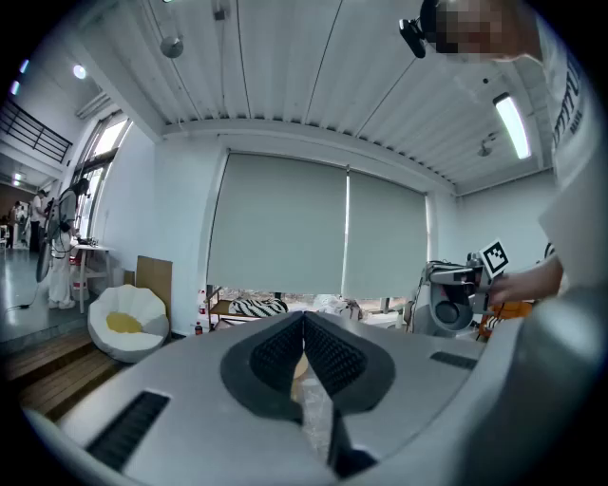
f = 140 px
[request] Distance from the spot at pixel (367, 217) to the spot at pixel (367, 117)? (in cm)
[reply] Around 133 cm
[request] Please tell me the depth of the spot at pixel (416, 167) as seen from the camera. (in cm)
[reply] Around 188 cm
[request] Okay, how far behind the spot at pixel (367, 117) does the spot at pixel (417, 244) sit? (in cm)
[reply] Around 76 cm
[request] Depth check: which is nearer the camera, the spot at pixel (367, 217) or the spot at pixel (237, 300)?
[reply] The spot at pixel (237, 300)
[request] distance from camera to the spot at pixel (311, 164)? (in cm)
[reply] Around 185 cm
[request] Quick check: how far is the spot at pixel (417, 244) from the spot at pixel (237, 300)? (in cm)
[reply] Around 277 cm
[request] need distance the spot at pixel (416, 167) to the spot at pixel (311, 164)
(in cm)
[reply] Around 181 cm
